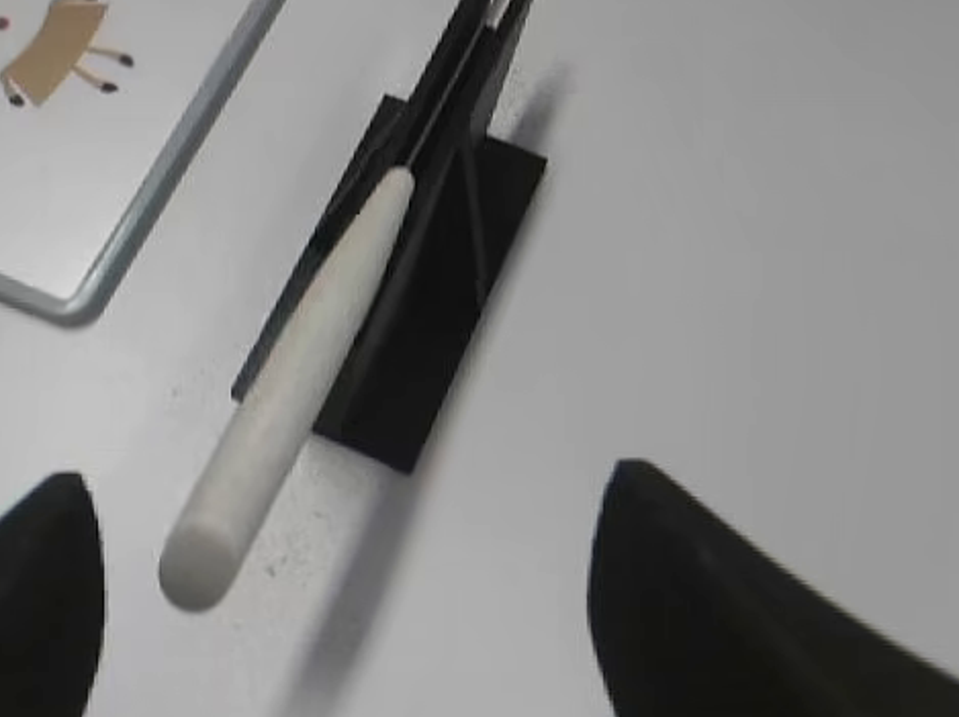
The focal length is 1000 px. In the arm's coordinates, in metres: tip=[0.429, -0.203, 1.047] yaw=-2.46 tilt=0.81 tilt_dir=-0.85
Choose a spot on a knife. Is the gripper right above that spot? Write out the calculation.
Knife: at (301, 401)
Spot straight below the gripper: (375, 677)
Gap right in the image ≈ -0.015 m
Gap up in the image ≈ 0.055 m
Image right, in the arm's axes = (cos(yaw), sin(yaw)) = (cos(-2.46), sin(-2.46)) = (-0.777, -0.630)
Image up, in the arm's axes = (-sin(yaw), cos(yaw)) = (0.630, -0.777)
Move = gap right × image right + gap up × image up = -0.015 × (-0.777, -0.630) + 0.055 × (0.630, -0.777) = (0.046, -0.033) m
New position = tip + move = (0.429, -0.203) + (0.046, -0.033) = (0.475, -0.236) m
Length of the move = √(0.046² + (-0.033)²) = 0.057 m
Lined up (within 0.02 m)? 0.057 ≥ 0.02, so no
